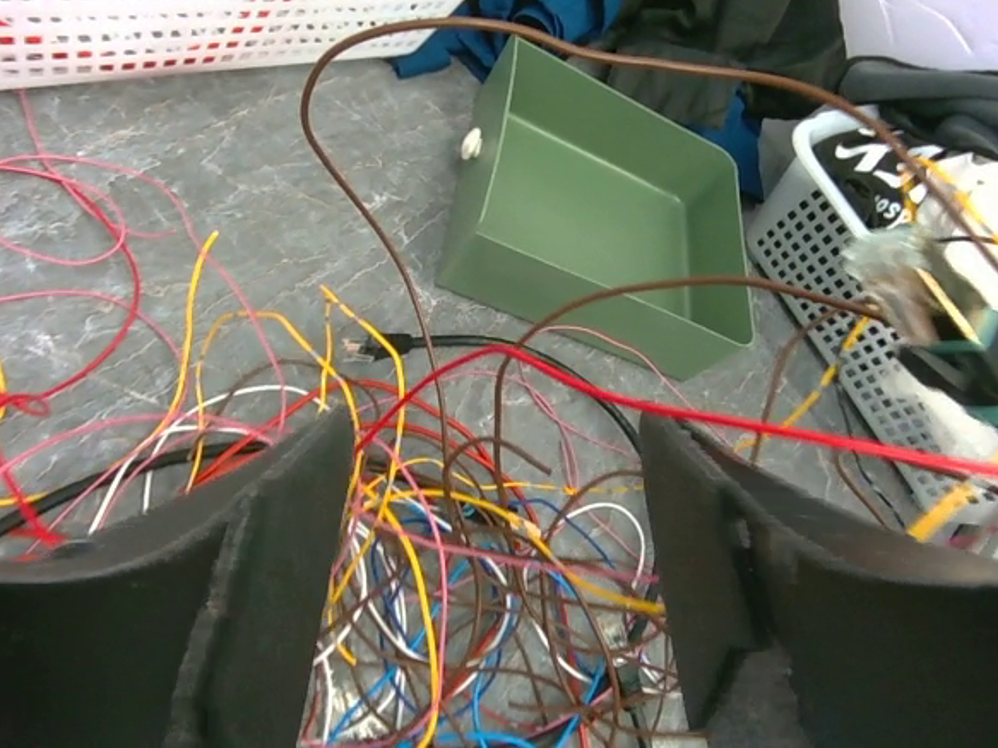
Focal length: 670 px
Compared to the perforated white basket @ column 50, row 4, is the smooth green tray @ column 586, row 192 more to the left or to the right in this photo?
Right.
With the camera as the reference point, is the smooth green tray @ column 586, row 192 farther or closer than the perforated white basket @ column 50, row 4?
Farther.
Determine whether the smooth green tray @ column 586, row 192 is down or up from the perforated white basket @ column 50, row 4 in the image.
Down.
